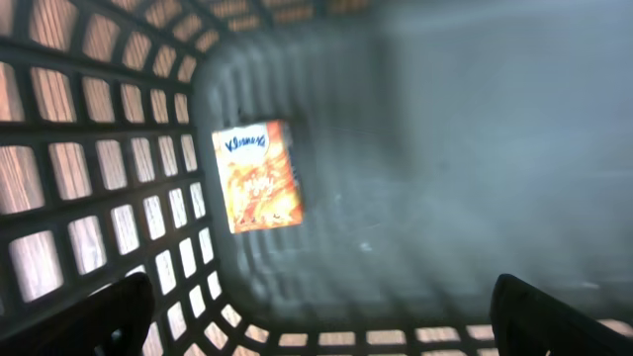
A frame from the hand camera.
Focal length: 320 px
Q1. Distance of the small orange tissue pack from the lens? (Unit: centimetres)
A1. 23.3

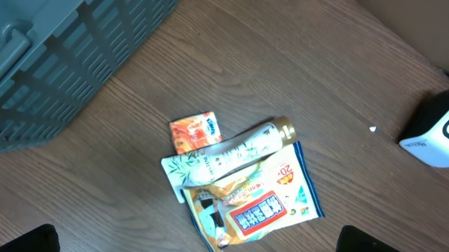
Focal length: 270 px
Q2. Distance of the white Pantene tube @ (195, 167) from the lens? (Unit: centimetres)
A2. 41.1

